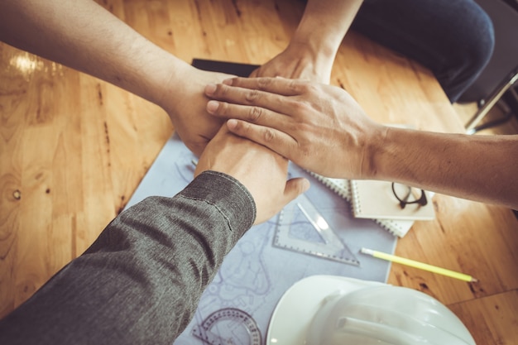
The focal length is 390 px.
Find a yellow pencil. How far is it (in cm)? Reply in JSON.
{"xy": [418, 265], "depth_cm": 55.5}
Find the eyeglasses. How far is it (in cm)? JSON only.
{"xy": [409, 194], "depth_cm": 59.6}
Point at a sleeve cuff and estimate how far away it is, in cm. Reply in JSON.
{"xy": [224, 198], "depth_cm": 45.5}
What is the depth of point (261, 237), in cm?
58.0
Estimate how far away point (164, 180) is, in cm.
61.8
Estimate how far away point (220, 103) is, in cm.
61.7
